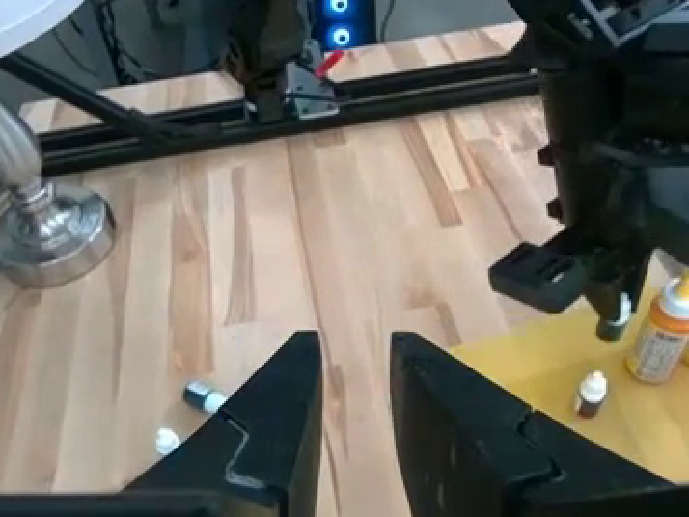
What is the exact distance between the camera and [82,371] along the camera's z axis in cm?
56.0

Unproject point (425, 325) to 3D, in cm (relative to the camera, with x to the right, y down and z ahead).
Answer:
(7.2, 6.0, 57.5)

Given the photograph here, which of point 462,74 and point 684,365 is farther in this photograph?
point 462,74

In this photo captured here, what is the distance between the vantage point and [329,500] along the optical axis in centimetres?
46.9

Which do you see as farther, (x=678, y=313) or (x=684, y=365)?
(x=684, y=365)

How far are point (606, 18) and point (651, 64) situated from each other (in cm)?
3.6

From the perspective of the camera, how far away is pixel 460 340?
0.561 meters

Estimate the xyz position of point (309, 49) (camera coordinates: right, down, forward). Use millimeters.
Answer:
(-47, -274, 819)

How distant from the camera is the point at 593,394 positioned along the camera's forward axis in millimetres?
482

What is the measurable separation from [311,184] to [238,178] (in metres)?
0.089

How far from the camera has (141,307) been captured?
60.7 cm

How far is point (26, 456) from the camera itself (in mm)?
504

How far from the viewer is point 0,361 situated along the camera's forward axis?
572 millimetres

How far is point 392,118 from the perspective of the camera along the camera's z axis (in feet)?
2.616

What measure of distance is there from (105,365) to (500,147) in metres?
0.495

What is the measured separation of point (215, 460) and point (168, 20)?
262.8 centimetres

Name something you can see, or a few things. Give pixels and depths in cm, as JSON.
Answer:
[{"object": "tray floor", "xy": [635, 421], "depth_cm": 49.8}]

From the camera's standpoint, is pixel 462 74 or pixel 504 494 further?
pixel 462 74
